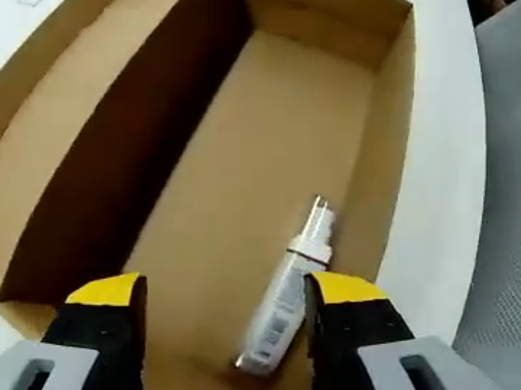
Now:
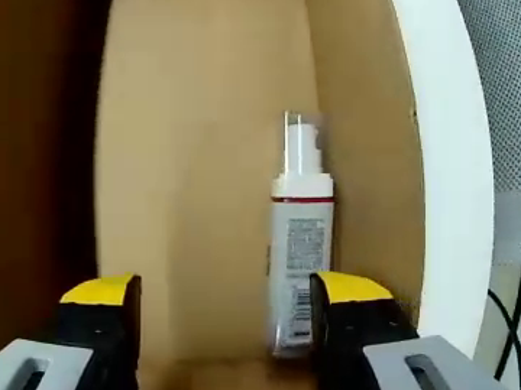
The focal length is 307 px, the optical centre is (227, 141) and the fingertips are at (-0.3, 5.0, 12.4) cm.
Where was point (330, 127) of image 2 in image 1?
[344, 219]
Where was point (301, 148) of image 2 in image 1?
[319, 224]
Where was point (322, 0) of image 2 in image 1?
[373, 129]
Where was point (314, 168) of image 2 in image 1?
[323, 240]
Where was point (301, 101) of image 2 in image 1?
[332, 193]
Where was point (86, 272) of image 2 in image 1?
[110, 267]
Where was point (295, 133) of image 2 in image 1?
[319, 213]
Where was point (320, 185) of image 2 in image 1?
[322, 253]
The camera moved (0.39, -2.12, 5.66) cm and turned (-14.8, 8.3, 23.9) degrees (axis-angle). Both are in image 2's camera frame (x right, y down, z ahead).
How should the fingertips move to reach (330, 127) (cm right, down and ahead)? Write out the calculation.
Match in image 1: (344, 219)
Lens distortion: too large to triangulate
Estimated depth ≈ 14.6 cm
Right of the camera ≈ 5.1 cm
Down from the camera ≈ -0.7 cm
Offset = (right, down, depth) − fingertips = (5.1, -0.7, 14.6) − (-0.3, 5.0, 12.4) = (5.4, -5.7, 2.2) cm
Between the fingers? no
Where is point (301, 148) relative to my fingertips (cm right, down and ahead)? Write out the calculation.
Match in image 1: (319, 224)
Lens distortion: too large to triangulate
Estimated depth ≈ 13.6 cm
Right of the camera = (x − centre x) × depth ÷ focal length = (301 − 227) × 13.6 ÷ 307 = 3.3 cm
Down from the camera = (y − centre y) × depth ÷ focal length = (148 − 141) × 13.6 ÷ 307 = 0.3 cm
Offset = (right, down, depth) − fingertips = (3.3, 0.3, 13.6) − (-0.3, 5.0, 12.4) = (3.6, -4.7, 1.2) cm
Between the fingers? no
